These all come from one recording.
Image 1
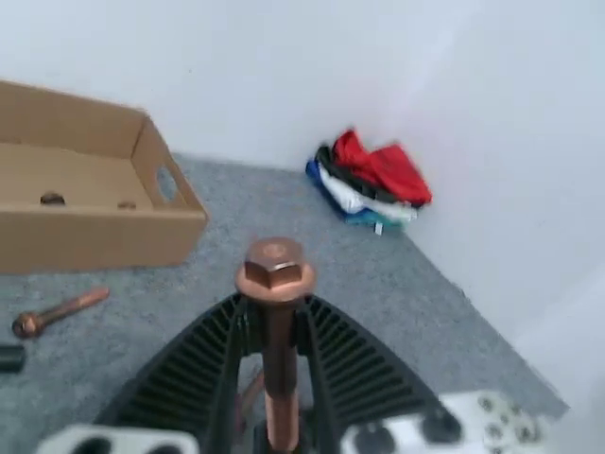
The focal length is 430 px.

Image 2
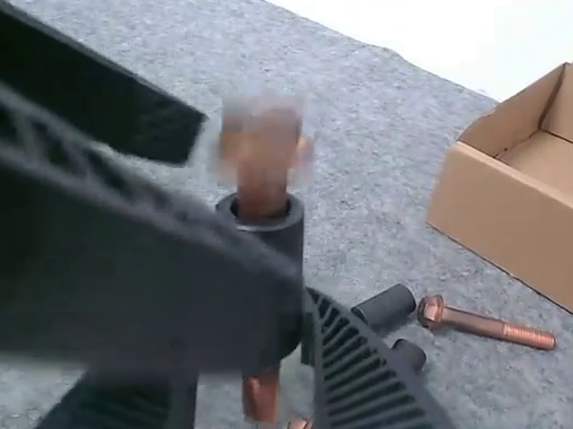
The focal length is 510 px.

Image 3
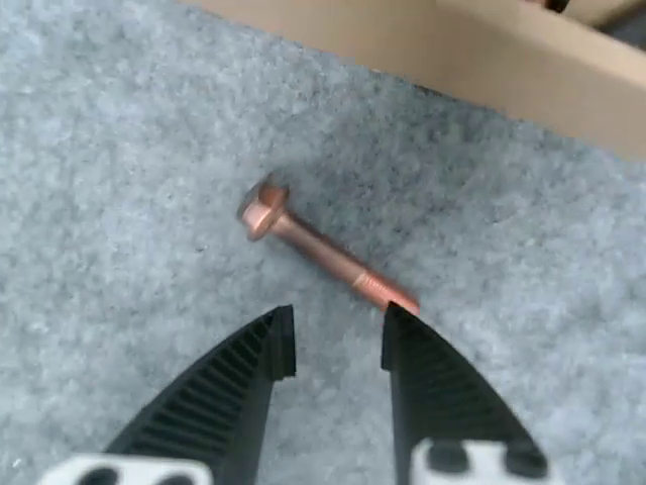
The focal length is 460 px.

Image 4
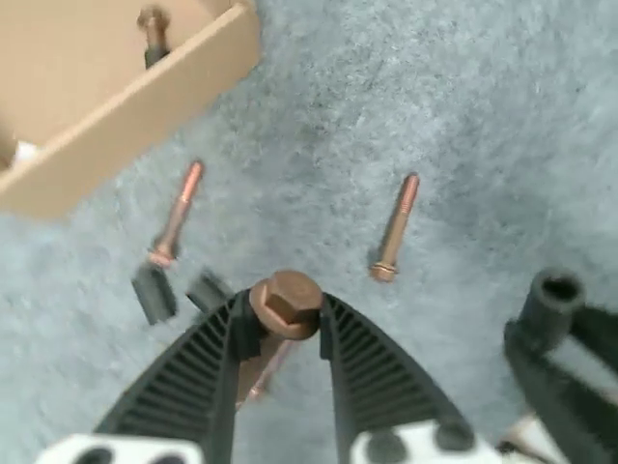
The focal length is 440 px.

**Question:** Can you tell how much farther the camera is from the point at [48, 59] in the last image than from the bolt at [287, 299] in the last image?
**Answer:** ~120 mm

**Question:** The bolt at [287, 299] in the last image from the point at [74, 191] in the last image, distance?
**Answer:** ~173 mm

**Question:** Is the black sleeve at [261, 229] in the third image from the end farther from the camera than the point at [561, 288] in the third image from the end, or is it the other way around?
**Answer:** The point at [561, 288] in the third image from the end

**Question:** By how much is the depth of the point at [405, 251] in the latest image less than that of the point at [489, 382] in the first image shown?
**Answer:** 275 mm

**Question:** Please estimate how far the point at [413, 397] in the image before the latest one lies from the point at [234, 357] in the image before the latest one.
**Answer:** ~42 mm

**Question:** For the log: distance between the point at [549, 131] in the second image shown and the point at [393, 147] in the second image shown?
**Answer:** ~142 mm

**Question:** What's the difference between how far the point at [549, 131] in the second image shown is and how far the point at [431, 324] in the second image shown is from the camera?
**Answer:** ~158 mm

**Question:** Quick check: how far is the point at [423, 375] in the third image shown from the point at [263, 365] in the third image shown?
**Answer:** ~38 mm

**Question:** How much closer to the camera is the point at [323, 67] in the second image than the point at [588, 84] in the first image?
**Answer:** 90 mm

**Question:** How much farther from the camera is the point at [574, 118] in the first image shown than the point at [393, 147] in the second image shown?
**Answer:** 189 mm

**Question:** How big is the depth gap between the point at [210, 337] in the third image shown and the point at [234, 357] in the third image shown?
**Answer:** ~79 mm

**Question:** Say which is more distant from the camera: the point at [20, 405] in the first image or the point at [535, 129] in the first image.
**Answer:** The point at [535, 129] in the first image

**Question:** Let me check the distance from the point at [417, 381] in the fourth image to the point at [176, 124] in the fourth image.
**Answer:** ~206 mm

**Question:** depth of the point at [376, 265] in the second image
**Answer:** ~320 mm

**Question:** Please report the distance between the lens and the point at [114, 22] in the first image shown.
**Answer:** ~462 mm

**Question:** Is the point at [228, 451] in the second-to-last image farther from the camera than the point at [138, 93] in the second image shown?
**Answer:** No

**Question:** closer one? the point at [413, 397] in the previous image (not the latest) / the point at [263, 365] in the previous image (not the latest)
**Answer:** The point at [413, 397] in the previous image (not the latest)

